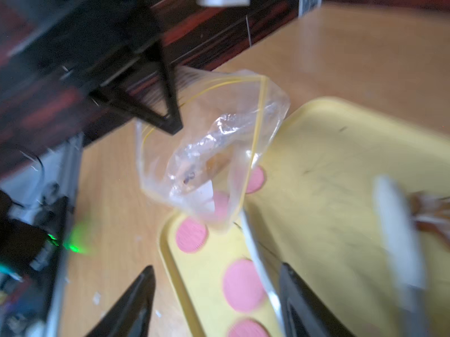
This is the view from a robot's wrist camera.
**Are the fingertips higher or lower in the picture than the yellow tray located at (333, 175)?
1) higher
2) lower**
2)

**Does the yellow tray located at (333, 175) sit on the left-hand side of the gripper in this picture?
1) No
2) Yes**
1)

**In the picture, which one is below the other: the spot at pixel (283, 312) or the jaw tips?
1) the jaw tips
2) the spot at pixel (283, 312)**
2)

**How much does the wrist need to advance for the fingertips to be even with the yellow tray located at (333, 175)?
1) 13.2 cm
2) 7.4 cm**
1)

